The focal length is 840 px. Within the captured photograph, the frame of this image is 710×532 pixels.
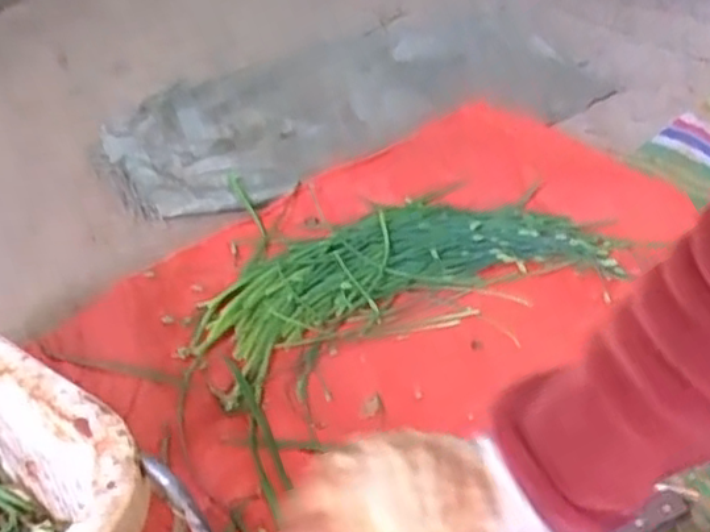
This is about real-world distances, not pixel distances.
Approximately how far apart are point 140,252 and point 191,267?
6.13 inches

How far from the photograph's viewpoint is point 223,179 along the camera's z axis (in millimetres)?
1159

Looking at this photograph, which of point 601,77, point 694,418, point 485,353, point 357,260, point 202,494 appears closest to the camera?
point 694,418

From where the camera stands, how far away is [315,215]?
1.103 metres

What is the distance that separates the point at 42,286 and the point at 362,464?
82.0cm

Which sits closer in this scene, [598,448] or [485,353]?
[598,448]

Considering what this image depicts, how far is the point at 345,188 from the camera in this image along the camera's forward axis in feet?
3.671

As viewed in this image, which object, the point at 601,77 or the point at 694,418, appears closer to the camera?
the point at 694,418

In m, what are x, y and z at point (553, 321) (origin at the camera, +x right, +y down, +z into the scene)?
(0.229, 0.065, 0.959)

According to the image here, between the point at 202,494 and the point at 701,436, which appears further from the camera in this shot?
the point at 202,494

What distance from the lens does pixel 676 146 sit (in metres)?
1.159

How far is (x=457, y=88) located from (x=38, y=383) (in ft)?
3.437

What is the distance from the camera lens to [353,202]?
1113 millimetres

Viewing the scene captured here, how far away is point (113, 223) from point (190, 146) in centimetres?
15.7

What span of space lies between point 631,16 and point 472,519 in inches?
51.83

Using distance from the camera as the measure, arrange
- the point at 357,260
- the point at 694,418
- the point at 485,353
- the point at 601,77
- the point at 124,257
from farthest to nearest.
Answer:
the point at 601,77 > the point at 124,257 > the point at 357,260 > the point at 485,353 > the point at 694,418

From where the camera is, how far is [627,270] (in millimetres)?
989

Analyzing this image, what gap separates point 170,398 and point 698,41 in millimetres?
1110

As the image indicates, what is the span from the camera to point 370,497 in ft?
1.347

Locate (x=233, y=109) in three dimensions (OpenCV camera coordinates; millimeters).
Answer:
(-181, -233, 1260)

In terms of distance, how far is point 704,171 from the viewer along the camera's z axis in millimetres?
1134

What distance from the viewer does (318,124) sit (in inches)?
49.07

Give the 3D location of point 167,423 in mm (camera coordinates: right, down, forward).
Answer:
(-195, 164, 882)
